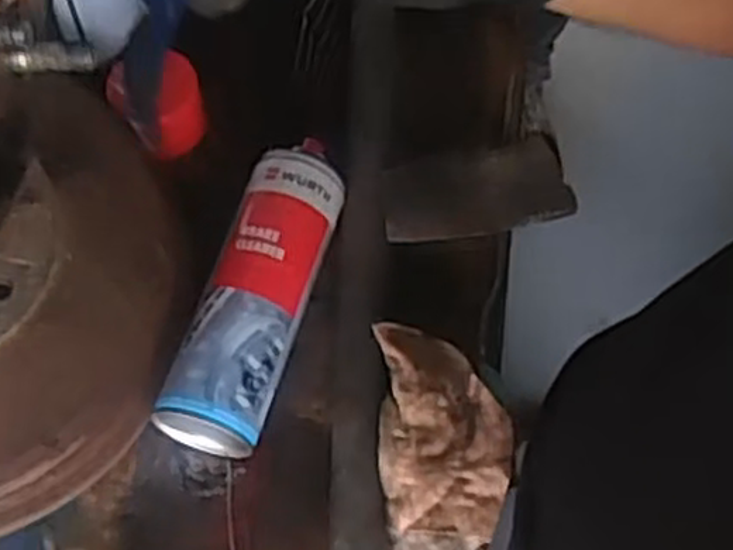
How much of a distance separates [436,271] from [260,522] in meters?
0.198

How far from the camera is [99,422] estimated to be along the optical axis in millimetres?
564

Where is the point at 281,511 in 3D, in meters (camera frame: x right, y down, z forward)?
(-0.054, 0.148, 0.609)

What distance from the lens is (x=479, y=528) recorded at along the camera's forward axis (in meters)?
0.542

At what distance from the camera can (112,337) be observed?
0.579 m

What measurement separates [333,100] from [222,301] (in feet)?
0.709

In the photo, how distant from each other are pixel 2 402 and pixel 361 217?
25.9 cm

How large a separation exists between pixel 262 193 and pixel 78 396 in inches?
6.92

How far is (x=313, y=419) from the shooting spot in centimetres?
63.3

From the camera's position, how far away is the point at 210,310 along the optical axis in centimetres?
60.0

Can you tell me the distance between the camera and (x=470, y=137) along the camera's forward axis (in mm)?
760

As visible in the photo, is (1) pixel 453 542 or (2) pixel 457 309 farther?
(2) pixel 457 309

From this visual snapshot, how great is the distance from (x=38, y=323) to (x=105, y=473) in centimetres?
11.0

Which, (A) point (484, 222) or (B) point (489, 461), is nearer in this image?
(B) point (489, 461)

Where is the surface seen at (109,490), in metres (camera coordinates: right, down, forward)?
(-0.164, 0.137, 0.614)

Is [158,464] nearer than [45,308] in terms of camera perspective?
No

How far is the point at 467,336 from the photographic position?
0.636 meters

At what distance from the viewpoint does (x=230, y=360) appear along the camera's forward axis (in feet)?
1.908

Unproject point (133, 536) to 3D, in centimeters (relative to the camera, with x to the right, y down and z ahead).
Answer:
(-14.5, 16.3, 60.0)

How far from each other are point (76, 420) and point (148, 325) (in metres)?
0.074

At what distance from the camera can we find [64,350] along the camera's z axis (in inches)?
22.11
